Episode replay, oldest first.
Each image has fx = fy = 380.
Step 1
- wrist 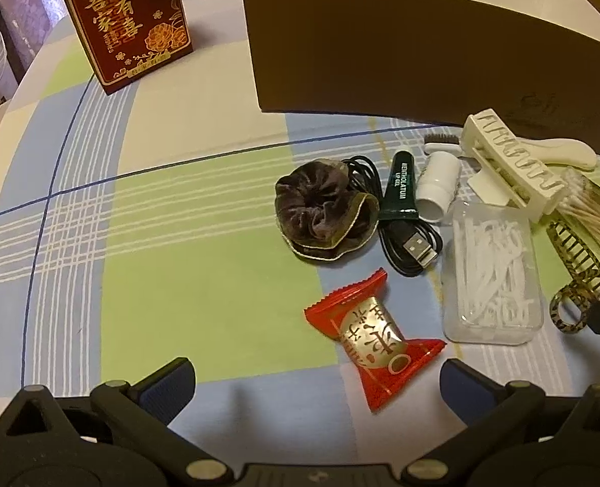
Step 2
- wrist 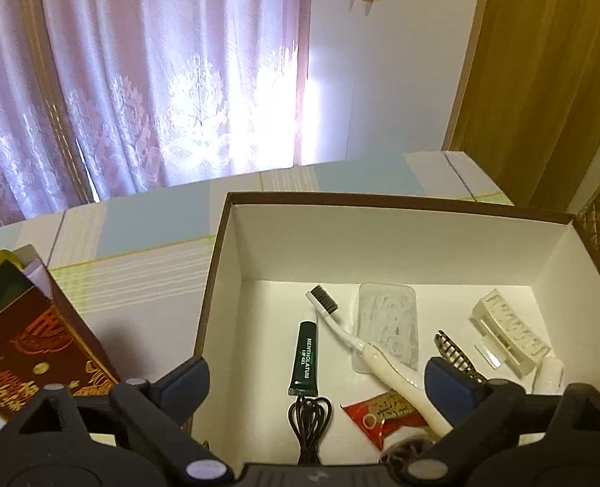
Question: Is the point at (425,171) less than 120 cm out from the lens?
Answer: yes

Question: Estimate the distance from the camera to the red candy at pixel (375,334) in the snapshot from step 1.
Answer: approx. 18.2 cm

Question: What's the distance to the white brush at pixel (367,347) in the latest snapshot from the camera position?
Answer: approx. 29.9 cm

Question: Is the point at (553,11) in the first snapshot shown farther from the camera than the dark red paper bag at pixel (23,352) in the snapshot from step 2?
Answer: yes

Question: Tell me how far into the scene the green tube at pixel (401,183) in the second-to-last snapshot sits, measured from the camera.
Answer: approx. 23.7 cm

